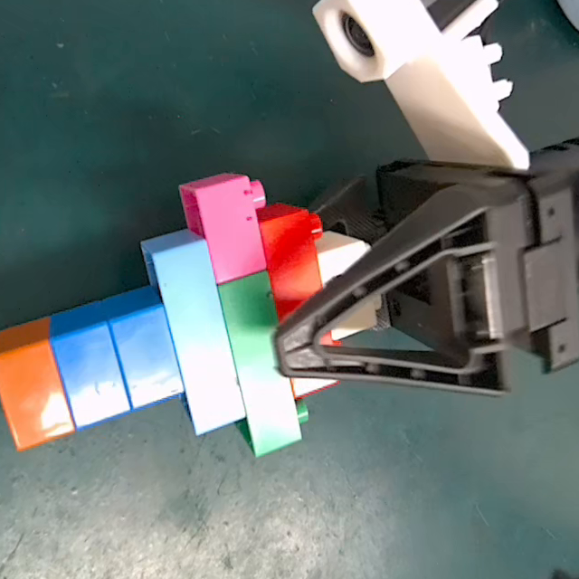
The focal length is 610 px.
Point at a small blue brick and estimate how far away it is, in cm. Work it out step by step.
Position in the image: (177, 254)
Edges: (171, 233), (224, 425)
Apparent size = √((224 − 171)² + (425 − 233)²) = 199 px
Real size ≈ 6.6 cm
Distance = focal length × real size / apparent size = 610 × 6.6 / 199 = 20.2 cm
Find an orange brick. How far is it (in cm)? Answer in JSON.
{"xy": [21, 356], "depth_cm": 19.2}
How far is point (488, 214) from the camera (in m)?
0.179
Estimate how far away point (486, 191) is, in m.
0.184
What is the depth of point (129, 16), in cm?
24.5
